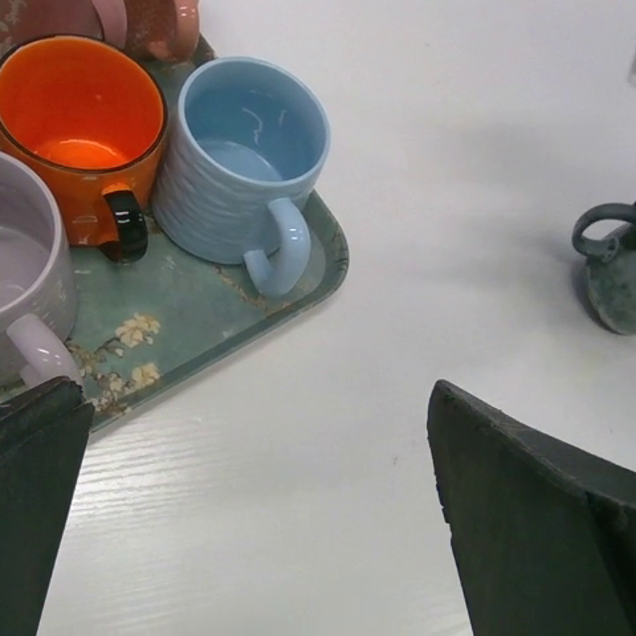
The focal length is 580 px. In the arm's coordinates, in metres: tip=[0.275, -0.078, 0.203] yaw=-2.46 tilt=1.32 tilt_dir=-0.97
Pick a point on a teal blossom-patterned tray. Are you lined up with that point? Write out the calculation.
Teal blossom-patterned tray: pixel (172, 310)
Spot straight below the gripper: (165, 489)
Error right in the picture ≈ -0.005 m
Error up in the picture ≈ 0.107 m
Picture right, in the arm's axes = (cos(yaw), sin(yaw)) = (cos(-2.46), sin(-2.46)) = (-0.777, -0.630)
Picture up, in the arm's axes = (-sin(yaw), cos(yaw)) = (0.630, -0.777)
Move = error right × picture right + error up × picture up = -0.005 × (-0.777, -0.630) + 0.107 × (0.630, -0.777) = (0.071, -0.080) m
Goal = tip + move = (0.275, -0.078) + (0.071, -0.080) = (0.346, -0.158) m
Length of the move = √(0.071² + (-0.080)²) = 0.107 m
Lined up (within 0.02 m)? 0.107 ≥ 0.02, so no
